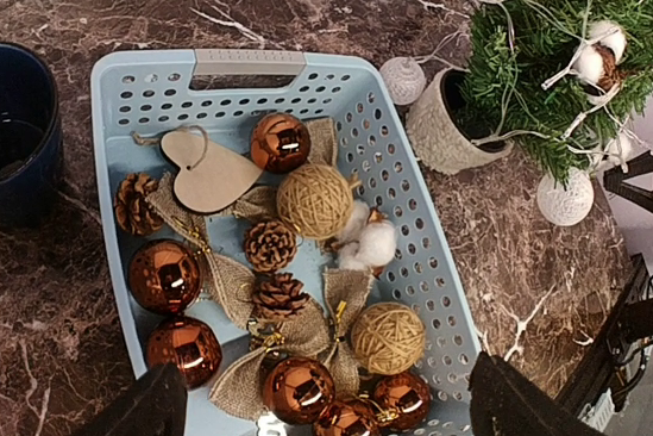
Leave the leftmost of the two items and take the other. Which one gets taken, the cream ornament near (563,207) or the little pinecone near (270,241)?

The cream ornament.

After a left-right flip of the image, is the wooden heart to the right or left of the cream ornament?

Right.

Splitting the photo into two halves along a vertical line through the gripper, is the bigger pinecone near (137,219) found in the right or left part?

Left.

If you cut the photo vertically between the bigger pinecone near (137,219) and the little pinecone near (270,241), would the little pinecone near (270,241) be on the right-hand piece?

Yes.

